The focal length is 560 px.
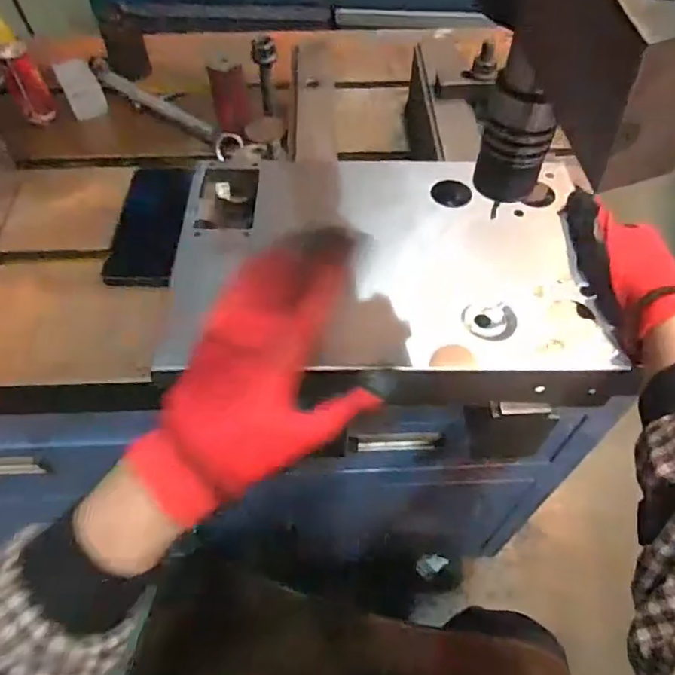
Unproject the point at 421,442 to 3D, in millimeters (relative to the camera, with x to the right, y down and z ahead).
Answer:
(93, 117, 618)

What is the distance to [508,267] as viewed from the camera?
0.40 meters

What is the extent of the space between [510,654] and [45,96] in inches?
32.97

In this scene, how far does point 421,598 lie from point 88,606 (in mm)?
958

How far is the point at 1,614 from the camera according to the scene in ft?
0.83

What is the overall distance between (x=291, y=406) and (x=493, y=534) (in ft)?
2.71

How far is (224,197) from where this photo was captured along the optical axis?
49.3cm

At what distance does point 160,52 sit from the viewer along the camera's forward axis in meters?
0.76

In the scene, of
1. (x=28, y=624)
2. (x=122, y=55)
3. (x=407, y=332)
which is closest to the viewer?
(x=28, y=624)

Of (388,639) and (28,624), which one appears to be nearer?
(28,624)

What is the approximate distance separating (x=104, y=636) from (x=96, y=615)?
15 mm

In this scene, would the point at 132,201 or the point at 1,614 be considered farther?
the point at 132,201

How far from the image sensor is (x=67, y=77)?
0.70 metres

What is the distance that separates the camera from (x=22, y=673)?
0.26m

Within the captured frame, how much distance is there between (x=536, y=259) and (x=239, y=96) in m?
0.40

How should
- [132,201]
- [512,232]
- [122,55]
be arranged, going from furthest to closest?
[122,55], [132,201], [512,232]

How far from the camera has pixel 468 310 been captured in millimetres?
375

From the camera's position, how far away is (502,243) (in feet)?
1.35

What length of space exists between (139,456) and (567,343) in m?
0.27

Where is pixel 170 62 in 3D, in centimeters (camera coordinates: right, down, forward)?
(-23.2, -38.3, 77.4)

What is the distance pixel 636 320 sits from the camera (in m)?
0.34

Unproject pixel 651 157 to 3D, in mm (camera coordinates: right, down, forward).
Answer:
(83, -48, 148)

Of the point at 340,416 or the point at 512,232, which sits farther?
the point at 512,232
